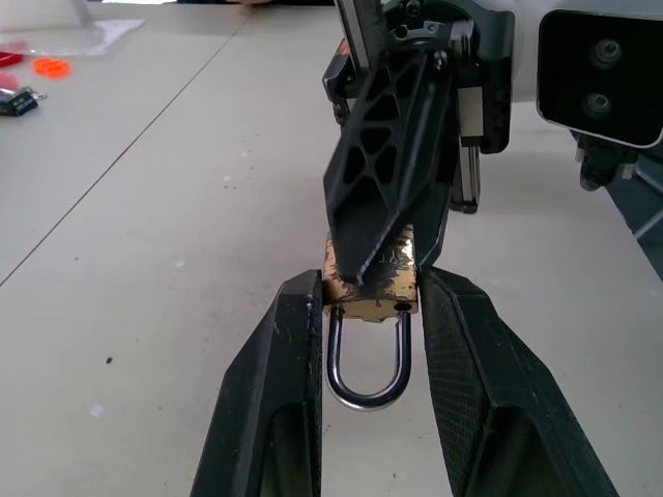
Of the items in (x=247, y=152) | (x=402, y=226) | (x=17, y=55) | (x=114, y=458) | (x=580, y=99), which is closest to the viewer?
(x=402, y=226)

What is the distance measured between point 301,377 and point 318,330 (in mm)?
16

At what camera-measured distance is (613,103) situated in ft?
0.396

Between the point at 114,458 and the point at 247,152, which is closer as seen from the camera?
the point at 114,458

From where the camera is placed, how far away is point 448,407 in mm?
76

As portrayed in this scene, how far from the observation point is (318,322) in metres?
0.080

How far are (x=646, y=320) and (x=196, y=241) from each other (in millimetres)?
262

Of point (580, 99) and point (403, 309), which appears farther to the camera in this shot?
point (580, 99)

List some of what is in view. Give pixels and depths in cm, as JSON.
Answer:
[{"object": "thin silvery shackle", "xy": [335, 352], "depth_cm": 9.0}]

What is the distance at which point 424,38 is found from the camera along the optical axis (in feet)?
0.393

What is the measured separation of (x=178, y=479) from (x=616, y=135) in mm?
199

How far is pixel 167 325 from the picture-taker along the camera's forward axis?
215mm

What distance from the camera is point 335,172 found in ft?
0.345

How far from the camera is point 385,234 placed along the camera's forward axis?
0.095m

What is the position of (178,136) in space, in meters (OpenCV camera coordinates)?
(-0.134, -0.101, 0.360)

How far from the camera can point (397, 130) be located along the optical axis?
10.2 centimetres

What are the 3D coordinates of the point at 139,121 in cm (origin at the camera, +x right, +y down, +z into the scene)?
(-17.9, -12.1, 38.1)

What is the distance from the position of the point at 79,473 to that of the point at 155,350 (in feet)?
0.193
